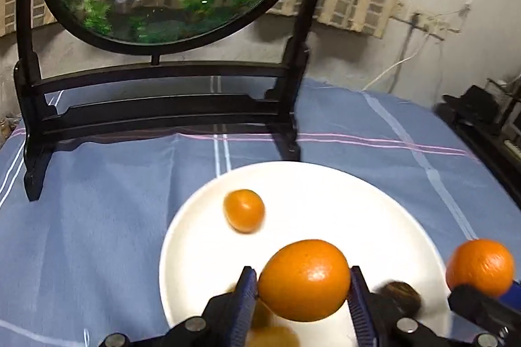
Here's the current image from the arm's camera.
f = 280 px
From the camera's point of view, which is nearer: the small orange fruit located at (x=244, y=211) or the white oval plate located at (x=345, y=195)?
The small orange fruit

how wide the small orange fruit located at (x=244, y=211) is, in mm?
37 millimetres

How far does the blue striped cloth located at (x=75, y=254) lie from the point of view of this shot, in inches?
7.2 inches

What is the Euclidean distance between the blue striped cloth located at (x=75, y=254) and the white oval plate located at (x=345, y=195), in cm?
28.2 centimetres

